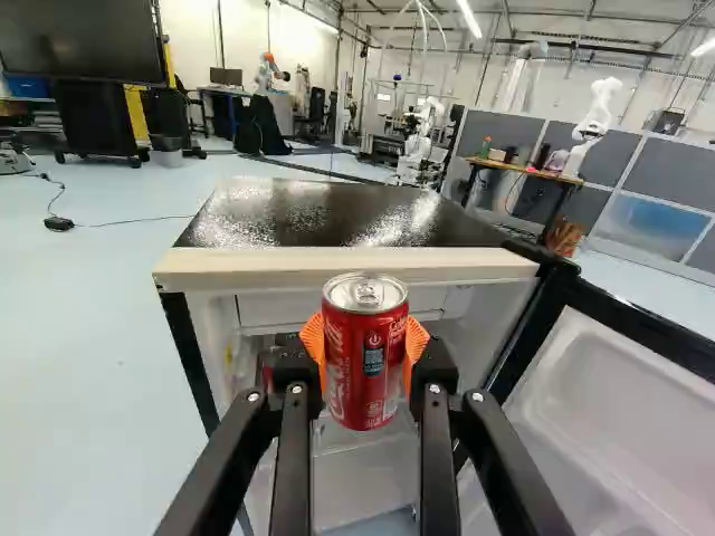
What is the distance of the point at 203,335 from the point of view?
0.284 metres

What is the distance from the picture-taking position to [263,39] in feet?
19.268

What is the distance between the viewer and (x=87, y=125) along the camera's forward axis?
294.0 centimetres

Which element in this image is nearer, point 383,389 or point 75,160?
point 383,389

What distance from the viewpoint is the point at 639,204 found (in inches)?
105.12

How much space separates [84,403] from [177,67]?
22.308ft

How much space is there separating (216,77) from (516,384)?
7487mm

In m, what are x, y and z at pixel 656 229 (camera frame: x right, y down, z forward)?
(2.951, -0.528, 2.671)

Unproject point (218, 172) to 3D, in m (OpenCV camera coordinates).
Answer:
(-2.037, -1.475, 3.627)

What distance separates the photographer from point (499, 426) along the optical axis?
4.30 inches

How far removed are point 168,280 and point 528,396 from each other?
1.432 feet

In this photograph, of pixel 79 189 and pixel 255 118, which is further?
pixel 255 118

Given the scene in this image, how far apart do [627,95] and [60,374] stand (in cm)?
927.9

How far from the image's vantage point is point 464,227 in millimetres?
457

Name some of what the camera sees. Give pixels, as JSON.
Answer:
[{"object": "red can", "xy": [368, 352]}]

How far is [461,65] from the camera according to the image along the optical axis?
636.5 cm

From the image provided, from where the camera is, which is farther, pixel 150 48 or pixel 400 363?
pixel 150 48

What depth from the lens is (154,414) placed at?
33.64 inches
